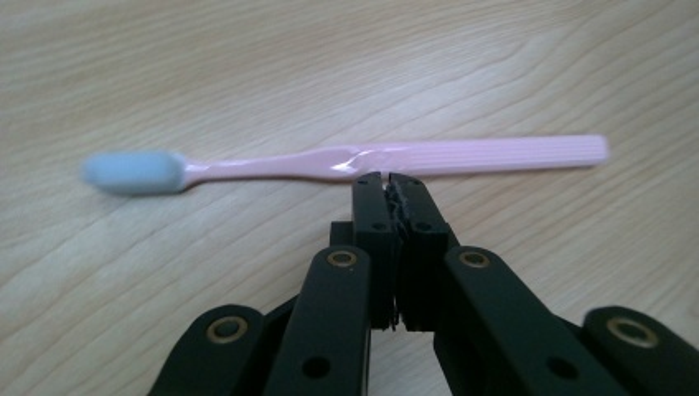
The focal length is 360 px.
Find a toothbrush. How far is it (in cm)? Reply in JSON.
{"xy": [129, 172], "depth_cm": 11.2}
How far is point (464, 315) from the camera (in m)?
0.06
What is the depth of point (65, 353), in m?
0.11
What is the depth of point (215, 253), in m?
0.12
